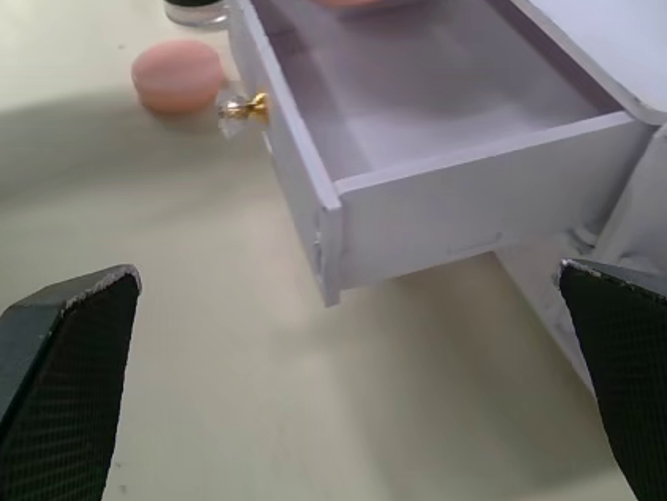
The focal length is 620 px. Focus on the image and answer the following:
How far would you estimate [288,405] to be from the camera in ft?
0.791

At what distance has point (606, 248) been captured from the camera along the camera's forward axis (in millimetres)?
203

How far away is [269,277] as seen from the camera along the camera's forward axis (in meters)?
0.277

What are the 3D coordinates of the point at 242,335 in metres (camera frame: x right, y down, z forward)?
(-0.038, 0.035, 0.259)

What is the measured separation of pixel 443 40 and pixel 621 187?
105mm

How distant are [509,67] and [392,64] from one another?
4.6 centimetres

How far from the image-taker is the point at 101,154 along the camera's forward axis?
1.074 feet

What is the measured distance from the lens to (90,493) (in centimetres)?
7.7

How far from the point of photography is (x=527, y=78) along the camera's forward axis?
24.1 cm

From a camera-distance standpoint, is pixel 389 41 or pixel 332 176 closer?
pixel 332 176

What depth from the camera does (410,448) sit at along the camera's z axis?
23.2cm

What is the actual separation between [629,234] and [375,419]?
0.362 feet

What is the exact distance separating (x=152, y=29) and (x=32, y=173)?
5.57 inches

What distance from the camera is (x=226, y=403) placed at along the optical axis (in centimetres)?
24.1

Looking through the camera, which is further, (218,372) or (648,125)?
(218,372)

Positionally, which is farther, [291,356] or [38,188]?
[38,188]

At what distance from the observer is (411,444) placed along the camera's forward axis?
23.3 centimetres

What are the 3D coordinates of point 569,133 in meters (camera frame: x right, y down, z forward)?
(0.065, -0.033, 0.174)

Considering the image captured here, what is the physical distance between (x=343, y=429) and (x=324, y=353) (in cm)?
3.2

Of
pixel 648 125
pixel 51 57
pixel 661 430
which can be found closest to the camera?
pixel 661 430

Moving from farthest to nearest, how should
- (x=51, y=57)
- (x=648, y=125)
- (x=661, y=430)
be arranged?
(x=51, y=57)
(x=648, y=125)
(x=661, y=430)

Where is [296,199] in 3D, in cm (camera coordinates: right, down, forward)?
(-1.2, -1.6, 19.2)

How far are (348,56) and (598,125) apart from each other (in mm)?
115
